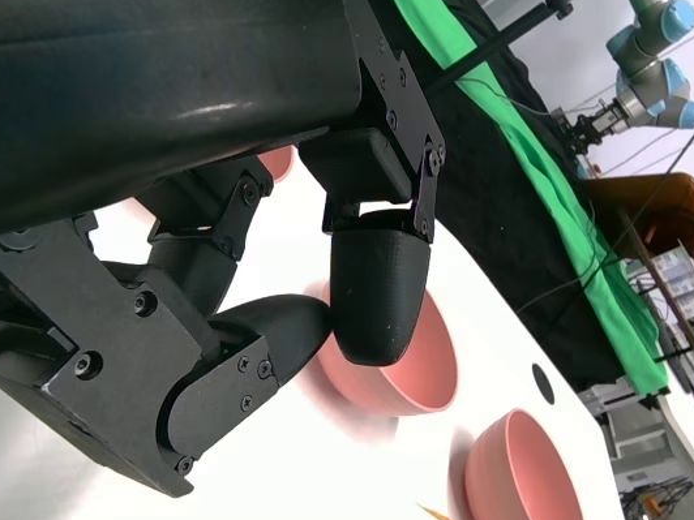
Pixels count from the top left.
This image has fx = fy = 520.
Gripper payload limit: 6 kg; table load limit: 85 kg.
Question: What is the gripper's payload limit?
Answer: The gripper's payload limit is 6 kg.

Question: So how far away from us is point column 491, row 438 in this picture in m? Leave out the unit.
Answer: 0.387

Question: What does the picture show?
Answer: A black robotic gripper is held over a white table with pink bowls on it.

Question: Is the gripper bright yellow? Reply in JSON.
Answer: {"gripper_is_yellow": false, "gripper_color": "black"}

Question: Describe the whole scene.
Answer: A black gripper with jointed fingers fills the left side of the view, above a white surface with pink bowls. Black and green fabric hangs beyond the table's edge. Another robot arm, with blue joint covers, is visible at the upper right.

